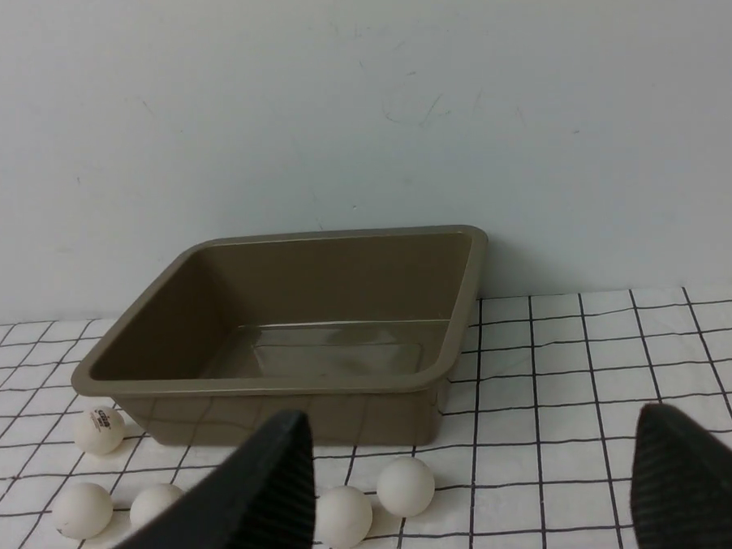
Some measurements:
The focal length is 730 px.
Measured side to side, is the table tennis ball at column 407, row 478 larger than 9.3 cm? Reply YES or NO. -> NO
Camera distance of the table tennis ball at column 407, row 478? -> Around 50.1 cm.
